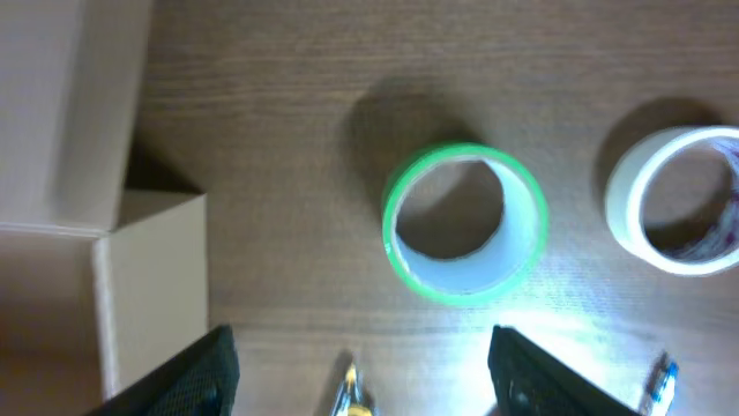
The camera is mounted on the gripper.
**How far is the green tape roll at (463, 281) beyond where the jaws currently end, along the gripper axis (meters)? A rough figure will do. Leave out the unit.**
0.12

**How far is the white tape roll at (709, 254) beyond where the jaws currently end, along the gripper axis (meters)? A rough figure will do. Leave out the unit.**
0.13

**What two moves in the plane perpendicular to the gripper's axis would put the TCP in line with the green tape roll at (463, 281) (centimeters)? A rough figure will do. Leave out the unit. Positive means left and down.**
(-6, 6)

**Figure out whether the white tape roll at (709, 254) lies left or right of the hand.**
right

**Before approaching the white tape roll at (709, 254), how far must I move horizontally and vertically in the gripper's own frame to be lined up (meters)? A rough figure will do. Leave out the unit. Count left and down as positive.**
(-0.22, 0.06)

